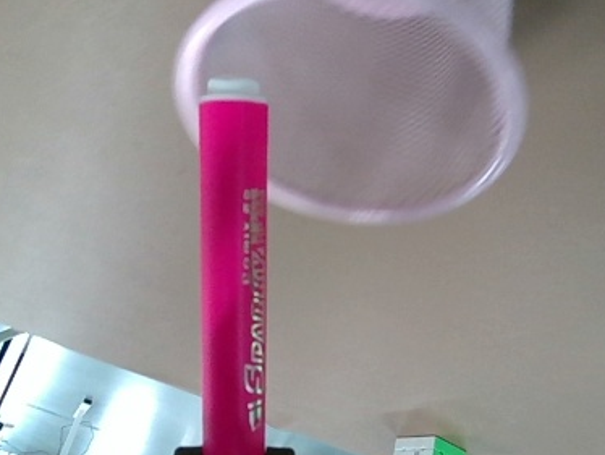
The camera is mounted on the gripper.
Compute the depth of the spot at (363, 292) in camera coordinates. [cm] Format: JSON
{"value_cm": 43.7}
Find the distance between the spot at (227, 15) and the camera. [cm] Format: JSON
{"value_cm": 14.5}
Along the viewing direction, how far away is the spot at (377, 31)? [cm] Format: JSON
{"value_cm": 18.6}
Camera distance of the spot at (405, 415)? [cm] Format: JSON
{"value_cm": 66.4}
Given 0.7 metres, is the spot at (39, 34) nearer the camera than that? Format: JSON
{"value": true}
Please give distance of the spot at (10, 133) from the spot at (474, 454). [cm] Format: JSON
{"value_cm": 62.8}
